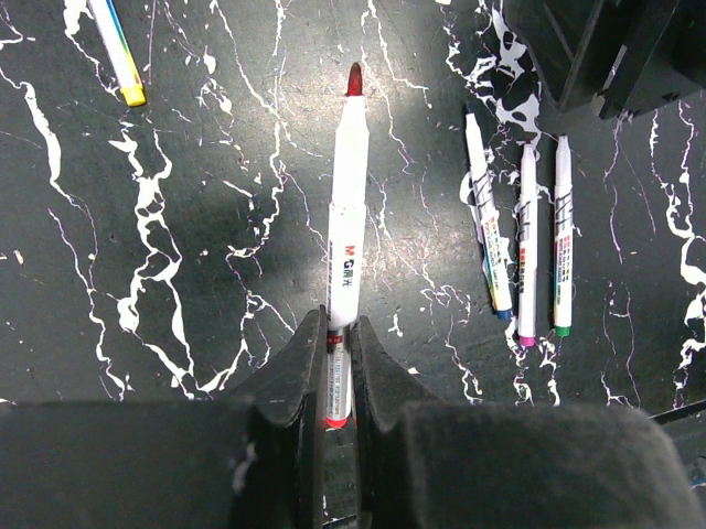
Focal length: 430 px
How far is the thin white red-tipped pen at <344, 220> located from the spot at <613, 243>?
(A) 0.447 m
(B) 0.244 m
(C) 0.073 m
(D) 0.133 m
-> B
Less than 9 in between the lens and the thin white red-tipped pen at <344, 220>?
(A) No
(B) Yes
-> B
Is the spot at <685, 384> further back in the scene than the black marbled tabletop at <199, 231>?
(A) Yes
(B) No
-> A
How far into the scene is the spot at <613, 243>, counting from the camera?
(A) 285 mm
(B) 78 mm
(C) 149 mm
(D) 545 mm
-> A
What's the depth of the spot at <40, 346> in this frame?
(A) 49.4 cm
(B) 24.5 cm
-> B
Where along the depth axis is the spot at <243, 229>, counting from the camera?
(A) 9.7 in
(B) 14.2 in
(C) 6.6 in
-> A
